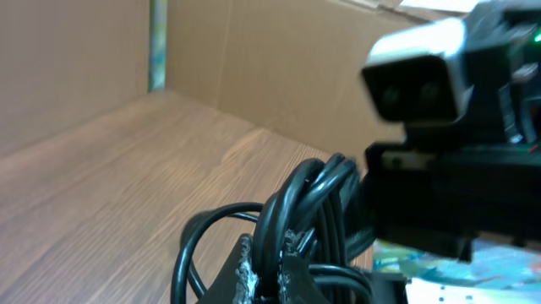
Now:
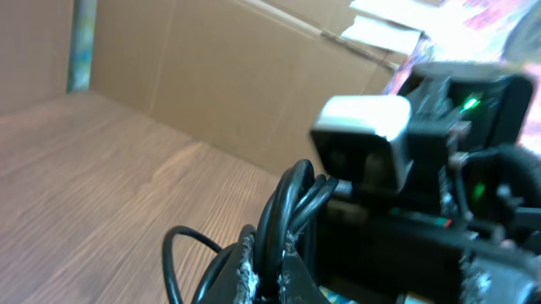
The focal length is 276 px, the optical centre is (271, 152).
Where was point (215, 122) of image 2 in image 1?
[274, 108]
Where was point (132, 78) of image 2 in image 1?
[199, 74]
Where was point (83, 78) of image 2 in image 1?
[160, 79]
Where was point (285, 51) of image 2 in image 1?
[340, 29]
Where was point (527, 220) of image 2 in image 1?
moved
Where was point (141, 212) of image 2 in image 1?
[213, 191]
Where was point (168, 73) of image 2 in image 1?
[230, 66]
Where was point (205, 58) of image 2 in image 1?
[262, 47]
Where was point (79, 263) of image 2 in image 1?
[166, 231]
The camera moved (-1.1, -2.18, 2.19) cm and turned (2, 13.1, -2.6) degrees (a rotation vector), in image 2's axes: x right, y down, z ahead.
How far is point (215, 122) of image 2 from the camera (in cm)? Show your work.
Same point in image 1: (274, 108)
Lens distortion: small
With the camera's turn undone = (274, 108) rotated by (-2, -13.1, 2.6) degrees = (212, 116)
Disparity in y = 116 - 122 = -6 px, too small to triangulate
Estimated depth: about 84.7 cm
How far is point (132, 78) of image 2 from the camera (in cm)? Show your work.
Same point in image 1: (199, 74)
Lens distortion: small
With the camera's turn undone = (199, 74) rotated by (-2, -13.1, 2.6) degrees = (131, 73)
Disparity in y = 73 - 78 = -5 px, too small to triangulate
Estimated depth: about 82.6 cm
